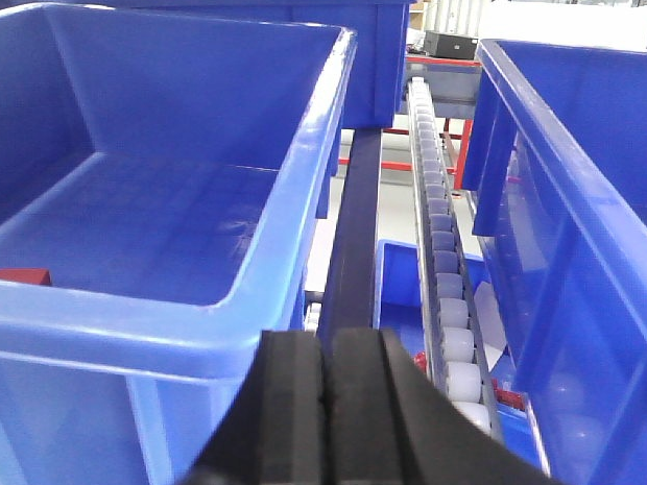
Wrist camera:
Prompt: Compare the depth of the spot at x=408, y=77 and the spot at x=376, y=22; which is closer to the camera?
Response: The spot at x=376, y=22.

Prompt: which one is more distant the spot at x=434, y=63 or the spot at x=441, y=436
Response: The spot at x=434, y=63.

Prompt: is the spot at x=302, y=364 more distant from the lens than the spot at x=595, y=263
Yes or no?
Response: No.

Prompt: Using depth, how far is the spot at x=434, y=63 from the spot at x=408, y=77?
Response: 56 millimeters.

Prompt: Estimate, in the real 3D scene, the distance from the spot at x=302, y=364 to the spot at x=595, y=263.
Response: 208 millimeters.

